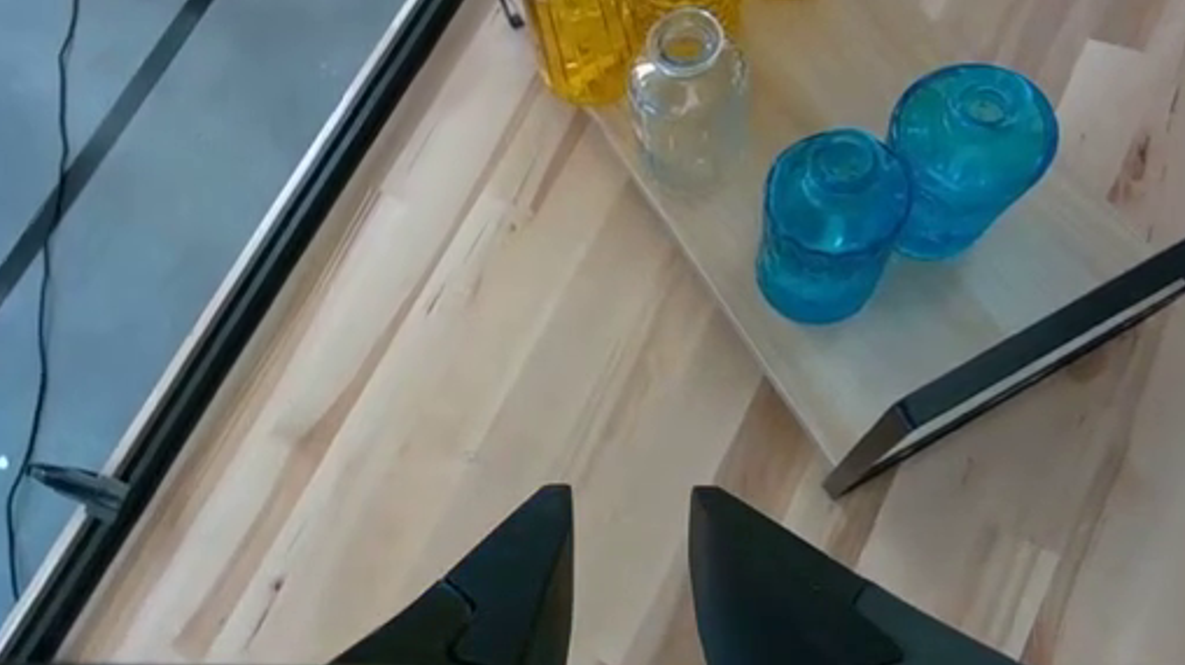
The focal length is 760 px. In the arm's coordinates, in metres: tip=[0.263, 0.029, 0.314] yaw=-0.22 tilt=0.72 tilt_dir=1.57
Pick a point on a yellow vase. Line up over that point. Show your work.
Yellow vase: pixel (575, 22)
Where the gripper would land: (703, 624)
Offset right in the image ≈ -0.048 m
Offset up in the image ≈ 0.309 m
Image right, in the arm's axes = (cos(yaw), sin(yaw)) = (cos(-0.22), sin(-0.22)) = (0.976, -0.218)
Image up, in the arm's axes = (-sin(yaw), cos(yaw)) = (0.218, 0.976)
Move = offset right × image right + offset up × image up = -0.048 × (0.976, -0.218) + 0.309 × (0.218, 0.976) = (0.021, 0.312) m
Goal = tip + move = (0.263, 0.029) + (0.021, 0.312) = (0.284, 0.341) m
Length of the move = √(0.021² + 0.312²) = 0.313 m
Lined up to begin with (within 0.02 m)? 0.313 ≥ 0.02, so no
